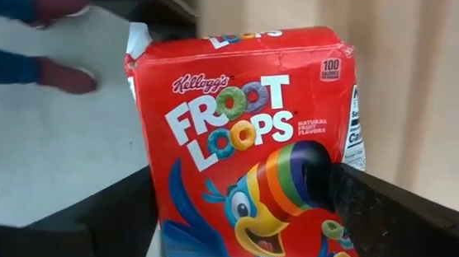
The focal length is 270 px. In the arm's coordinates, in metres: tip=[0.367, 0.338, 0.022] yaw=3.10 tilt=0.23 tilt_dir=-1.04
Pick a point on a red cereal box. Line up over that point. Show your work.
Red cereal box: at (258, 143)
Going straight down, the gripper lands at: (251, 175)
Error right in the picture ≈ 0.003 m
Error up in the picture ≈ 0.018 m
Picture right, in the arm's axes = (cos(yaw), sin(yaw)) = (cos(3.10), sin(3.10)) = (-0.999, 0.042)
Picture up, in the arm's axes = (-sin(yaw), cos(yaw)) = (-0.042, -0.999)
Move = error right × picture right + error up × picture up = 0.003 × (-0.999, 0.042) + 0.018 × (-0.042, -0.999) = (-0.004, -0.018) m
Target = tip + move = (0.367, 0.338) + (-0.004, -0.018) = (0.363, 0.320) m
Length of the move = √((-0.004)² + (-0.018)²) = 0.018 m
Lined up to begin with (within 0.02 m)? 0.018 < 0.02, so yes
